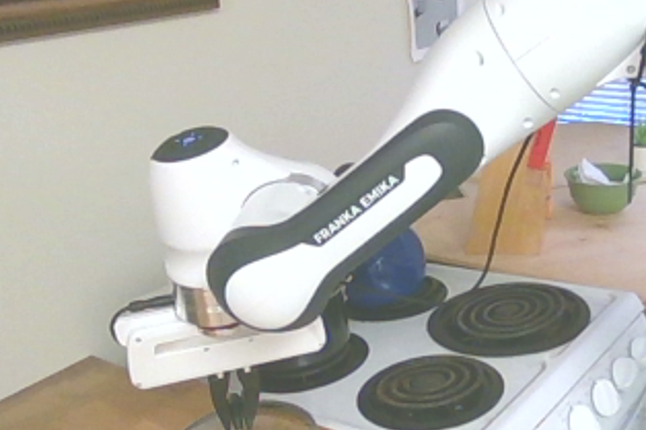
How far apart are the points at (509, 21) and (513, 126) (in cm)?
7.7
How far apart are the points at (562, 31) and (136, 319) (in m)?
0.483
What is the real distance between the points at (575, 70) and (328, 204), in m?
0.209
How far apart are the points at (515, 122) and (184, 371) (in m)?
0.428
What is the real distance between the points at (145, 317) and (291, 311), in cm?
21.5
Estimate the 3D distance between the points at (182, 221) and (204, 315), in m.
0.103
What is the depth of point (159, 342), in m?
0.802
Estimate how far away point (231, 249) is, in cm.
64.8
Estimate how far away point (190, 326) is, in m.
0.800
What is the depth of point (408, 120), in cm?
61.6
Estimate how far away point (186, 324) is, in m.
0.798
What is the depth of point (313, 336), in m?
0.856
